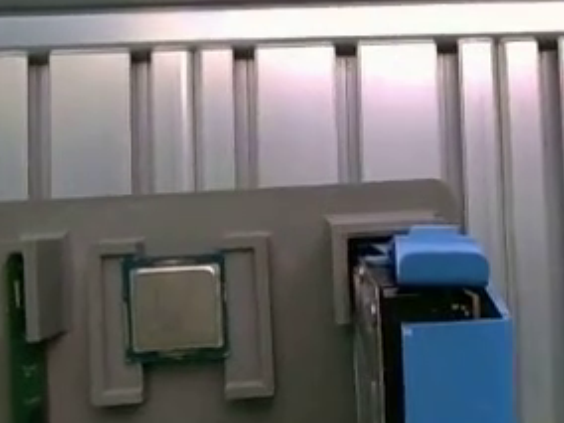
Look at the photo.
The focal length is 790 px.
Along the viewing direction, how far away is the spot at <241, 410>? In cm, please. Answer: Around 29.7 cm
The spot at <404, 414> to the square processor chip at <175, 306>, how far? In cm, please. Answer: Around 15.3 cm
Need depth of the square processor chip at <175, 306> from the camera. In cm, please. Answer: Around 28.6 cm
